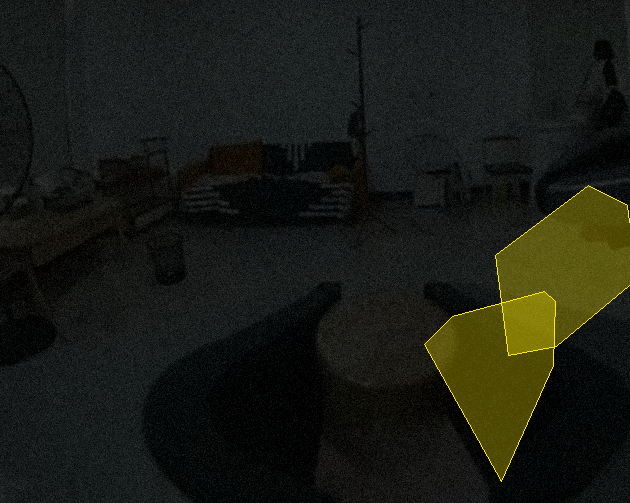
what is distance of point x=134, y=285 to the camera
Estimated at 2.3 m.

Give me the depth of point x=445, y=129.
I'd estimate 3.1 m.

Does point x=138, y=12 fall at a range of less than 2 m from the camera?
no

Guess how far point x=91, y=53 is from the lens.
Depth: 2.4 m.

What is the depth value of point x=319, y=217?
The camera is 3.0 m from point x=319, y=217.

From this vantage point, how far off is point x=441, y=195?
It's roughly 3.1 m from the lens.

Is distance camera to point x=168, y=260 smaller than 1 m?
no

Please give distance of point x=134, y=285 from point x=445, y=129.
That's roughly 3.0 m.

